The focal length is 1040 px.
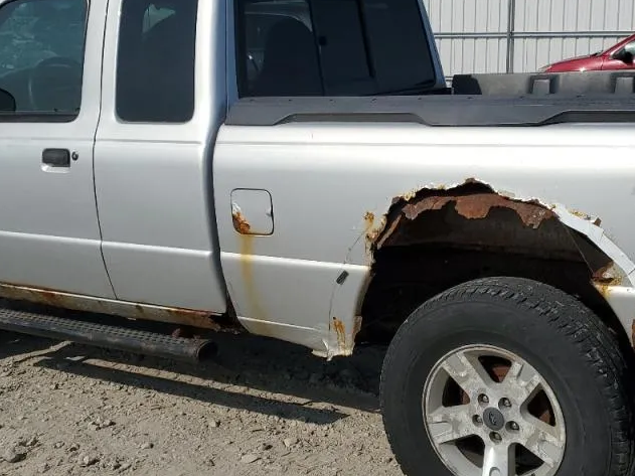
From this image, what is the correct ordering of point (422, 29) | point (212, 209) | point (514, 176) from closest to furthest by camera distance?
point (514, 176) → point (212, 209) → point (422, 29)

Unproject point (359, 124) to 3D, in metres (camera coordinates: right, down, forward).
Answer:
(0.15, -0.40, 3.67)

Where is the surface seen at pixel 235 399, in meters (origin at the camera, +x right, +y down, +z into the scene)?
(-0.39, 0.77, 4.98)

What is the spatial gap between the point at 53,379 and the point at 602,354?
3.14 m

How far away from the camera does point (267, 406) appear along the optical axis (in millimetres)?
4863

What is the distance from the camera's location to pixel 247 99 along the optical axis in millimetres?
4113

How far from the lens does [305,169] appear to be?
12.3 ft

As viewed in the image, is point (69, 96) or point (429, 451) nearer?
point (429, 451)

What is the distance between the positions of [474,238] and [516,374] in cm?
51

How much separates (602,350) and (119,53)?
94.5 inches

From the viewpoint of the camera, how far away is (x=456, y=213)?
139 inches

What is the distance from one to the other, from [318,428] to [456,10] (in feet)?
64.1

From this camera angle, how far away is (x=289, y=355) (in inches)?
217

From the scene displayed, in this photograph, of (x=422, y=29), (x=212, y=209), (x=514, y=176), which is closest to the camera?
(x=514, y=176)

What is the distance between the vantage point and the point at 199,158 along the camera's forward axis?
4044mm

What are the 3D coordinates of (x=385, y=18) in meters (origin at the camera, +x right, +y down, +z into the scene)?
(0.34, -1.07, 5.08)

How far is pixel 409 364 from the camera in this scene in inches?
141

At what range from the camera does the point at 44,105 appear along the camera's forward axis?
15.6 feet

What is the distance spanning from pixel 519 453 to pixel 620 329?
567 millimetres

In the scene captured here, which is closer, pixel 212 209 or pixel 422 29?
pixel 212 209

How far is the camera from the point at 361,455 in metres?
4.32

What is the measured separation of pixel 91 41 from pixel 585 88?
7.55 feet

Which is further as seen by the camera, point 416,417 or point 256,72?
point 256,72
